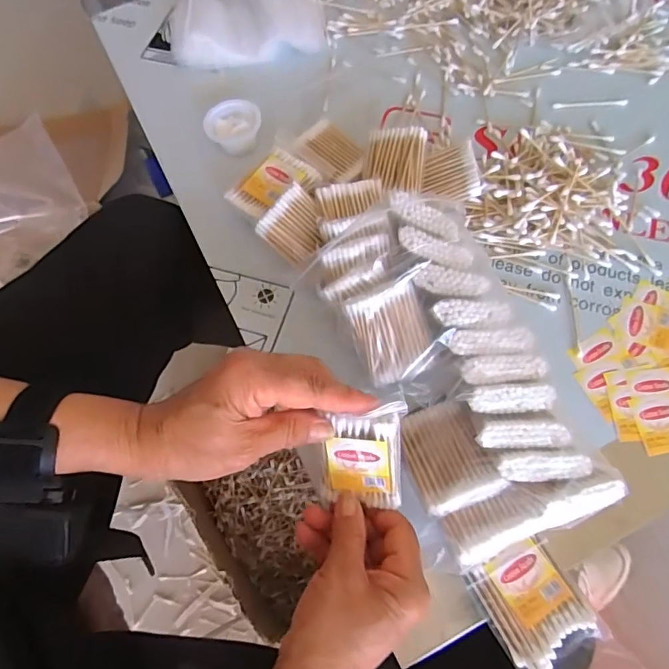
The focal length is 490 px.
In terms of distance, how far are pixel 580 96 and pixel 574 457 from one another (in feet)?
1.249

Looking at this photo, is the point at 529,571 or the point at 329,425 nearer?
the point at 329,425

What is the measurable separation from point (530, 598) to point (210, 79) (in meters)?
0.564

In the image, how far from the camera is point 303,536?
327 mm

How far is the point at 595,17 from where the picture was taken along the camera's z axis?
0.514 metres

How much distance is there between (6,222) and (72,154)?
0.297 meters

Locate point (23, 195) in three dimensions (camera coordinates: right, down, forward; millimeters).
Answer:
(-585, -262, 932)

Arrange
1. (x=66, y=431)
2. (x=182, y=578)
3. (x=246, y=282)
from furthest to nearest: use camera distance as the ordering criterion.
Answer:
(x=182, y=578)
(x=246, y=282)
(x=66, y=431)

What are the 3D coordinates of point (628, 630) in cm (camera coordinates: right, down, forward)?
(44.4, 44.6, 74.7)

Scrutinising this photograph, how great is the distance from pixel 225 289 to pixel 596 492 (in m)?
0.323

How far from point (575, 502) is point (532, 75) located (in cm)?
42.8

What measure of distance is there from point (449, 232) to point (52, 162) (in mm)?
904

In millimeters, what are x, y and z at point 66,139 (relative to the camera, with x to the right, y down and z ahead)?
(-628, -456, 1159)

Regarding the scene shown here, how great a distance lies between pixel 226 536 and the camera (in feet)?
2.395

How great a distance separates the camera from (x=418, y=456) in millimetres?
339

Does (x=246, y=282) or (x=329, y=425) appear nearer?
(x=329, y=425)

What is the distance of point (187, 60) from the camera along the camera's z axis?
52.9 cm

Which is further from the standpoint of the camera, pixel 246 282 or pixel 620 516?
pixel 246 282

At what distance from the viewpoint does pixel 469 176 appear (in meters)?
0.424

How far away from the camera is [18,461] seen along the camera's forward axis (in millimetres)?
263

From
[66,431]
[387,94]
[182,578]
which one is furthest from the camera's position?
[182,578]

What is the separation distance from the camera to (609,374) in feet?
1.287

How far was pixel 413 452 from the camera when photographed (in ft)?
1.119
